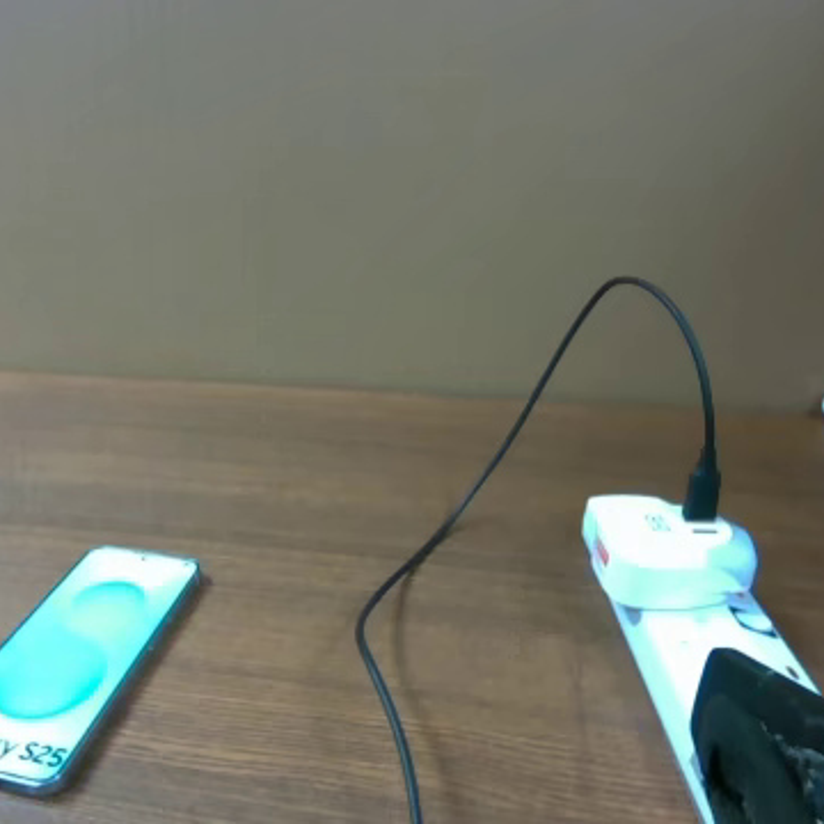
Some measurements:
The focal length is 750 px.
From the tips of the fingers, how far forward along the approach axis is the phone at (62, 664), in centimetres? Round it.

About 19 cm.

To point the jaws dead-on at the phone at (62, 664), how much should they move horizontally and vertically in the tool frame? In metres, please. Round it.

Move 0.13 m left and 0.18 m down.

